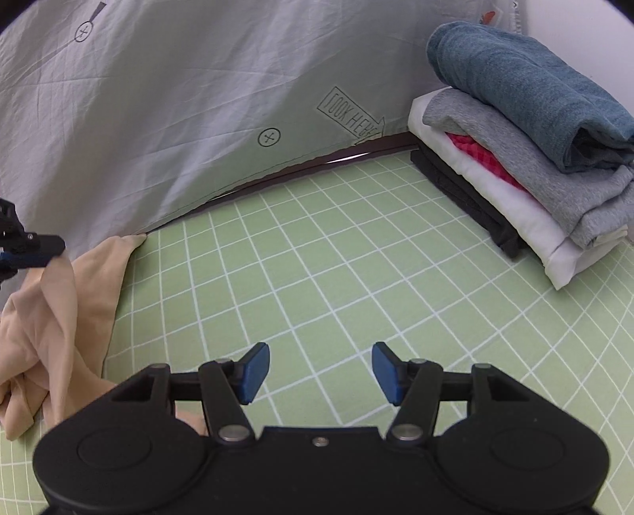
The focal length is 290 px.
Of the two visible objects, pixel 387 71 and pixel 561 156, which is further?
pixel 387 71

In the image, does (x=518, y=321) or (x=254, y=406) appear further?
(x=518, y=321)

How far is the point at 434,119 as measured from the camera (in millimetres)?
302

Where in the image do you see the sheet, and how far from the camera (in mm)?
(178,99), 271 mm

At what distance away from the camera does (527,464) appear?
37mm

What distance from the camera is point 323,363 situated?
0.727 ft

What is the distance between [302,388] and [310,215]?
0.700 ft

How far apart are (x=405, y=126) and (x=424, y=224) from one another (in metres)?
0.20

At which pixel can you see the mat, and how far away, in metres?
[337,257], 0.299 metres

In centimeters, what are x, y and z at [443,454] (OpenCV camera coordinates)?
(2.3, 3.4, 4.5)

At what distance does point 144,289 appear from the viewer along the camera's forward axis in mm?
292

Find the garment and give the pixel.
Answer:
(59, 317)

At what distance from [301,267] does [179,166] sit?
0.21 metres

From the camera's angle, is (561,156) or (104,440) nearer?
(104,440)

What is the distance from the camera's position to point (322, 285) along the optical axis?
27.7 centimetres

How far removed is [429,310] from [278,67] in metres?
0.30

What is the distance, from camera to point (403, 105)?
0.38 meters

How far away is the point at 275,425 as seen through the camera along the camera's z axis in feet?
0.62

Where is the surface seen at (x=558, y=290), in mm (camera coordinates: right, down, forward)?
(250, 17, 240)

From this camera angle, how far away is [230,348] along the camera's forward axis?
23.6cm
